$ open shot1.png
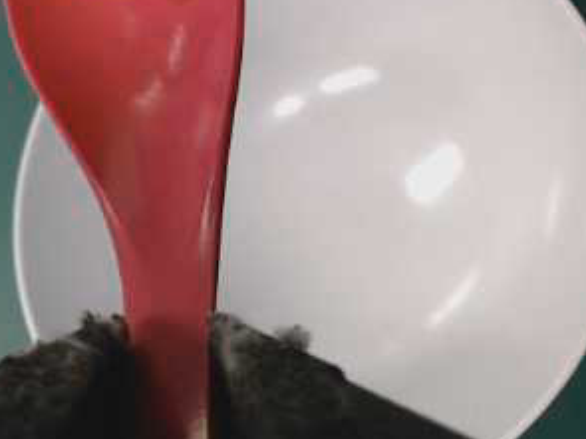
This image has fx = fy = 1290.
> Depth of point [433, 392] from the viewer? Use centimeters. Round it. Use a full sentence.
Measured from the camera, point [433, 392] is 35 cm away.
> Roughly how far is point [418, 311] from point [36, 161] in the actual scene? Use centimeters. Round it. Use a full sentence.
A string stretched from point [418, 311] to point [36, 161] would measure 12 cm.
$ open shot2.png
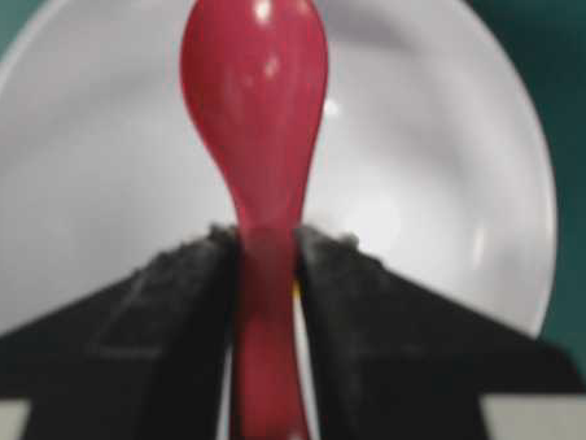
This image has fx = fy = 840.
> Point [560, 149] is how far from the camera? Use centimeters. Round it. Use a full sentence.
From where the picture was taken, point [560, 149] is about 28 cm away.
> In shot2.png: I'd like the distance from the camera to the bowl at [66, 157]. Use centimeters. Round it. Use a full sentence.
Along the camera's viewing axis, the bowl at [66, 157] is 27 cm out.
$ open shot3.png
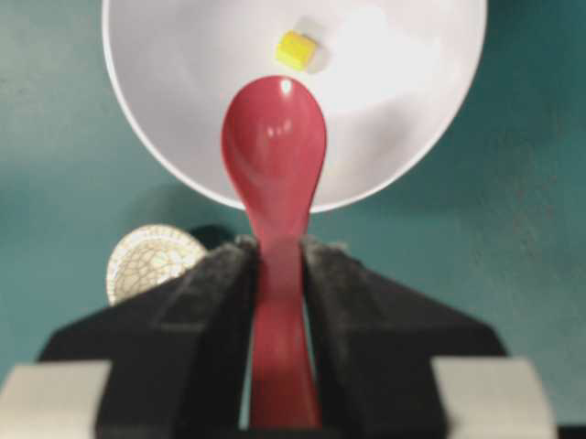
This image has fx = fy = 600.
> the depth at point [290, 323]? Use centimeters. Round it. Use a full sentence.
Point [290, 323] lies at roughly 15 cm from the camera.
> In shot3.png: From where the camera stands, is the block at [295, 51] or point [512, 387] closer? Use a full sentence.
Of the block at [295, 51] and point [512, 387], nearest the camera position is point [512, 387].
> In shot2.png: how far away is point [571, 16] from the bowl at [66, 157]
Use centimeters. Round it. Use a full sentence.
The direct distance between the bowl at [66, 157] and point [571, 16] works out to 17 cm.
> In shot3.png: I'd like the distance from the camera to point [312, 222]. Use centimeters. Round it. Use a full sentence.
Relative to the camera, point [312, 222] sits at a depth of 33 cm.
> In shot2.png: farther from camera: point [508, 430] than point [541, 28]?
No
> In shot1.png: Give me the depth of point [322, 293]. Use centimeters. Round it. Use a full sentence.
Point [322, 293] appears at a camera distance of 38 cm.
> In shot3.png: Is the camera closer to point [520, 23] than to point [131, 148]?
Yes
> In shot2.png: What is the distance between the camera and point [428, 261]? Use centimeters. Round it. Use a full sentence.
Point [428, 261] is at a depth of 26 cm.
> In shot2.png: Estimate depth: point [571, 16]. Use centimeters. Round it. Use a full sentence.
Point [571, 16] has a depth from the camera of 28 cm.
